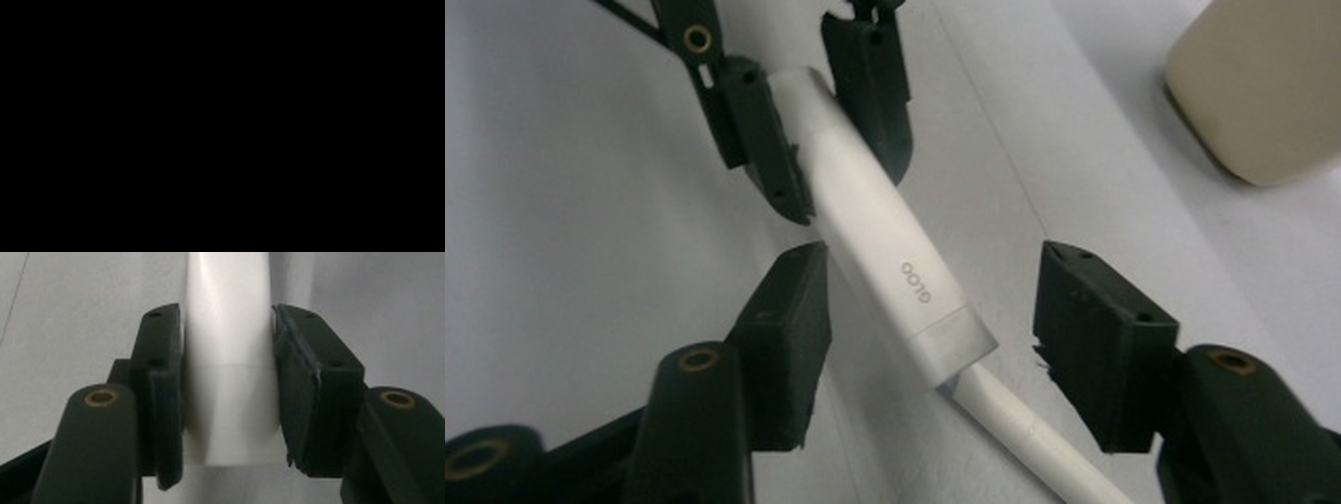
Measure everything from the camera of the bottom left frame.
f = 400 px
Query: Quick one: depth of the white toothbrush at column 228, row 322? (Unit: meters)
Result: Roughly 0.083 m.
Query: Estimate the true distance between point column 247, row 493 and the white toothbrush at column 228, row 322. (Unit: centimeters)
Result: Roughly 6.4 cm.
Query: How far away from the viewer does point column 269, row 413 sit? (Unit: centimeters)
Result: Roughly 8.3 cm.
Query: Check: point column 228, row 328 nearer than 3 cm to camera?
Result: No.
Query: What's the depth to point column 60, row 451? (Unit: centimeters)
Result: Roughly 5.9 cm.
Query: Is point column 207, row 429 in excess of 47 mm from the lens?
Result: Yes.
